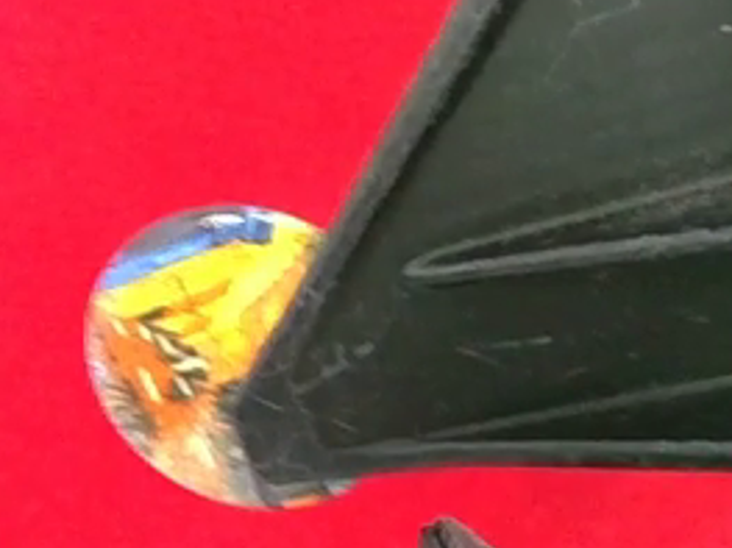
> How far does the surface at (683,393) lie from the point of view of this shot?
About 4.5 in.
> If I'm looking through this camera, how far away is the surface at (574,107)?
About 4.3 in.
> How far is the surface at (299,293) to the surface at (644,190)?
About 1.5 in.
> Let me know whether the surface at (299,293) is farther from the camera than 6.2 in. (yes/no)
No.
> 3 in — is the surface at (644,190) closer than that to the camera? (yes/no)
No.
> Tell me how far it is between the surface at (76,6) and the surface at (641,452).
About 14.1 in.
